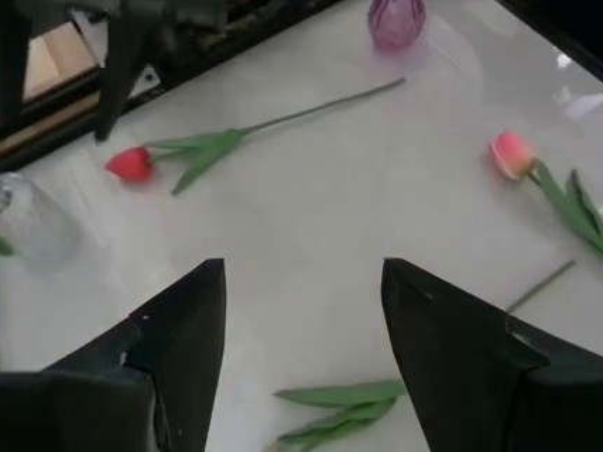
(1) After an up-down flip of the picture, where would the red tulip located at (130, 164) sit relative to the pale pink tulip located at (513, 153): left or right?
Solution: left
(2) Which way should the wrist shift in the image, left or right, to go from hovering above the red tulip located at (130, 164) to hovering above the pale pink tulip located at (513, 153)?
Solution: right
